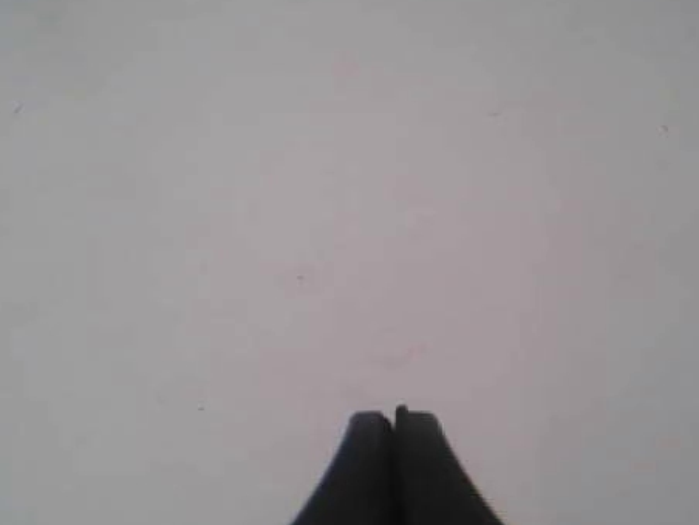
What's the as-the-crow-flies distance from point 286,75 to point 384,285 (centimeters)? Leave out the unit. Answer: 20.2
how far away is point 257,186 from the camera in this shot
Answer in centimeters. Leave out the unit. Answer: 39.4
Which is nearer in depth, point 320,291 or point 286,75? Answer: point 320,291
Point 585,336 — depth (centimeters)? Leave out the unit. Answer: 29.8
how far point 320,291 from point 257,186
Answer in centimeters. Leave out the unit. Answer: 8.8
Find the real distance, not the image one, between point 255,363 and point 48,315. Answer in centimeters. Leave out the unit. Answer: 10.0
